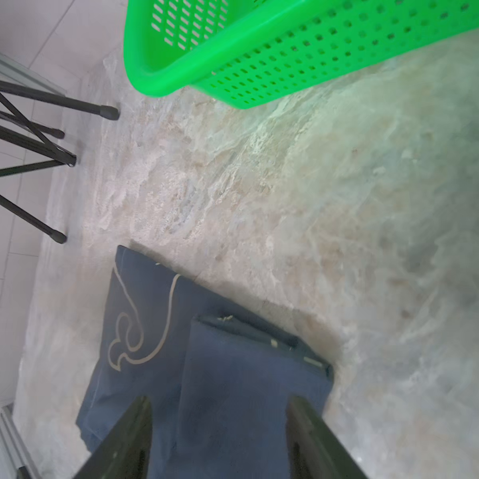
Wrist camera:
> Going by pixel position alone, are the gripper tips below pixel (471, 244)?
yes
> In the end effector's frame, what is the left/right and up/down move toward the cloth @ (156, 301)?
left by 76 millimeters, down by 100 millimeters
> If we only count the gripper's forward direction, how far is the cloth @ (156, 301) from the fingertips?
around 185 millimeters
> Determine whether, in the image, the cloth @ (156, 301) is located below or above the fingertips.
above
